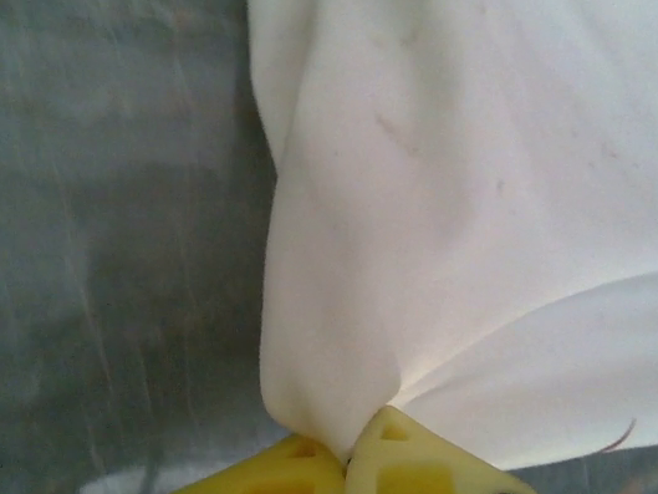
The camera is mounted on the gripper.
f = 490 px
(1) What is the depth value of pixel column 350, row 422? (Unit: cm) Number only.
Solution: 8.6
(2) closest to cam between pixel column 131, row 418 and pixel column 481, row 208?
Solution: pixel column 131, row 418
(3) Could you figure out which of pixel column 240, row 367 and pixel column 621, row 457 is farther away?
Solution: pixel column 621, row 457
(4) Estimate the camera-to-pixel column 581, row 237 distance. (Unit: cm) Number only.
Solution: 15.1
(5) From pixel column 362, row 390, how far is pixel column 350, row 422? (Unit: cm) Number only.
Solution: 1.0
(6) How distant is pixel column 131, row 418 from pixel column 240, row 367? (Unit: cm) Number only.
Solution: 2.7
